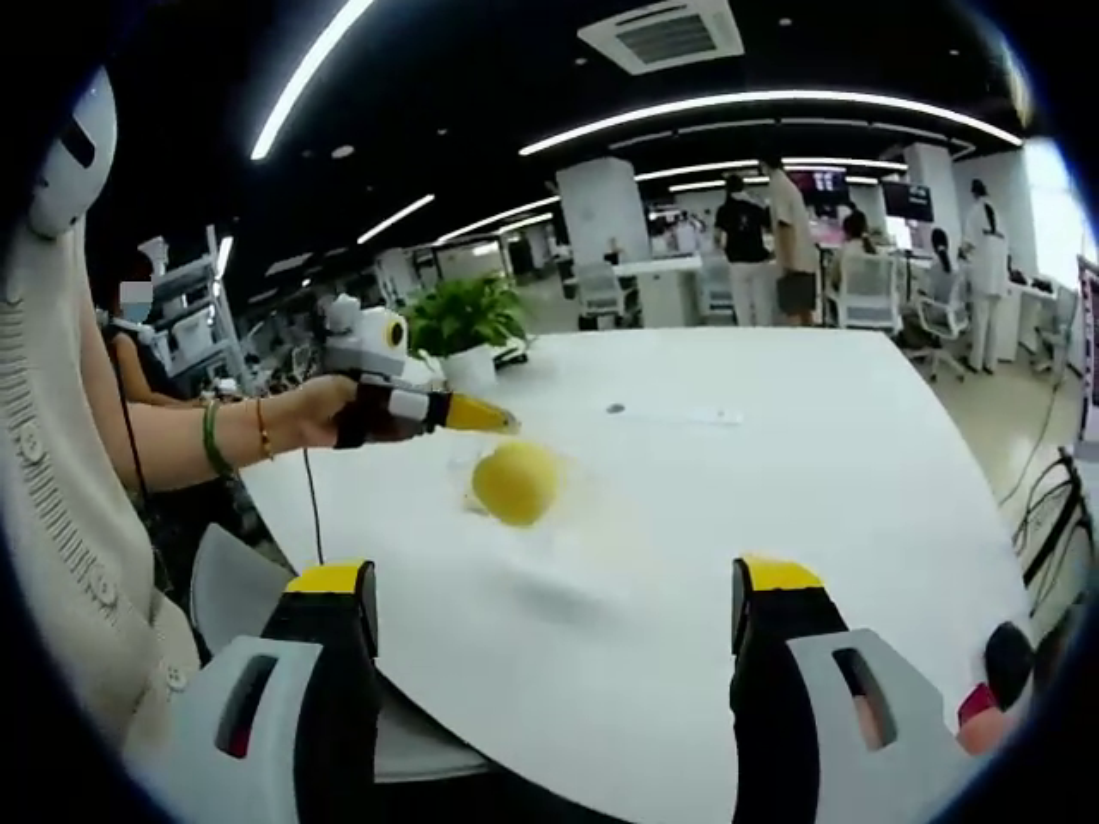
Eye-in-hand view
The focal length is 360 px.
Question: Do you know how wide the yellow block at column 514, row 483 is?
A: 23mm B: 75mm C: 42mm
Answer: B

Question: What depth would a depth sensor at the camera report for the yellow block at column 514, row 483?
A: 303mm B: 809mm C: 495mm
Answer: A

